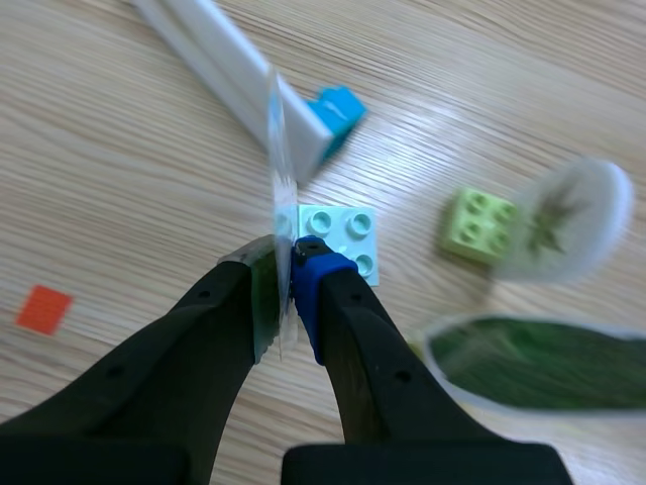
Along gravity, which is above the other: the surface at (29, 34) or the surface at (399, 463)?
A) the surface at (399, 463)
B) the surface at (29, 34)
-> A
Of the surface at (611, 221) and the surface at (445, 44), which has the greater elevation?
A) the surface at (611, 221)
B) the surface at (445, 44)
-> A
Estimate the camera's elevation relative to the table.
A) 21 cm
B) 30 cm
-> A
